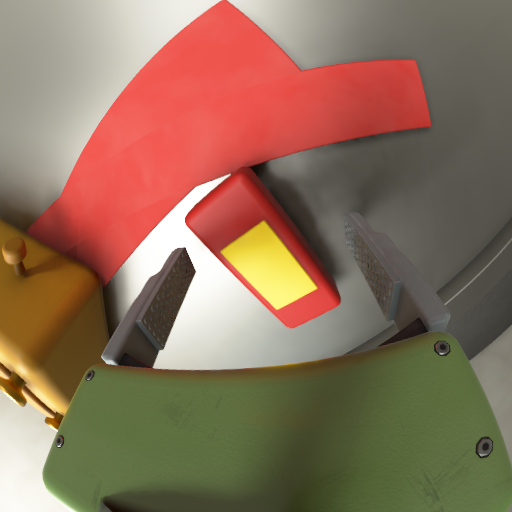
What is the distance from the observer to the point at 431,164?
0.125 metres

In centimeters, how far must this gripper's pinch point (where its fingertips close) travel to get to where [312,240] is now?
4.1

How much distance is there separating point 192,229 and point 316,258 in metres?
0.085

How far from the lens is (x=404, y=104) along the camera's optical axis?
0.334 ft

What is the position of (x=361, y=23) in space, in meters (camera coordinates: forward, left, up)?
(0.079, -0.068, 0.150)

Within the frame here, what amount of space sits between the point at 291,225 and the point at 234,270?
0.151ft

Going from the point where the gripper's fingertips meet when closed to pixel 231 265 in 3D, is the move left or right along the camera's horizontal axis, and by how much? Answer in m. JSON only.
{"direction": "left", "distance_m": 0.021}

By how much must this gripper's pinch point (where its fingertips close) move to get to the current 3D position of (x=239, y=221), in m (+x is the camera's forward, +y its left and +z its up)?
(-0.018, 0.015, 0.012)

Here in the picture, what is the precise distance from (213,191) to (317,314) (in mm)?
114

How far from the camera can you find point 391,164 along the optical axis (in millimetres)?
130

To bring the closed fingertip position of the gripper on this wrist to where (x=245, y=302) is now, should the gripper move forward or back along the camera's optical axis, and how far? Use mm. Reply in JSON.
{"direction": "forward", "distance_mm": 54}

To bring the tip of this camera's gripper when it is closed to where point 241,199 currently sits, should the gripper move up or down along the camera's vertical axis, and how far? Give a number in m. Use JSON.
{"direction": "up", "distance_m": 0.024}

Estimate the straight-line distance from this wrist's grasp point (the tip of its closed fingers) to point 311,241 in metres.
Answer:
0.040

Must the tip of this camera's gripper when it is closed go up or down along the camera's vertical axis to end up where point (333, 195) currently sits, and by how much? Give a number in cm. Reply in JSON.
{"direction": "up", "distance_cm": 3.4}

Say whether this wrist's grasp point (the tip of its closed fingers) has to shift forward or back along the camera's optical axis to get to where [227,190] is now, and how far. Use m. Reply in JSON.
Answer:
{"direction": "back", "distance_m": 0.027}

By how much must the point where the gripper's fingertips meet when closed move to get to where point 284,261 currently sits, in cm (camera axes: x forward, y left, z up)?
(-0.9, -1.2, -1.0)

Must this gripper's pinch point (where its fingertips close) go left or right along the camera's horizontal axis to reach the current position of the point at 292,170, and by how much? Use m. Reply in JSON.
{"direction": "right", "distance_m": 0.018}

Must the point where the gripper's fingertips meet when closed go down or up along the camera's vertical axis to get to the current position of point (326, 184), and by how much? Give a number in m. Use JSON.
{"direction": "up", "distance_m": 0.041}

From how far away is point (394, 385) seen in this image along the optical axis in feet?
0.108

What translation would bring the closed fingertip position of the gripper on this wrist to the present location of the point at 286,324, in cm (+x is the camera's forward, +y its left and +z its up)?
(2.4, -1.8, -6.0)
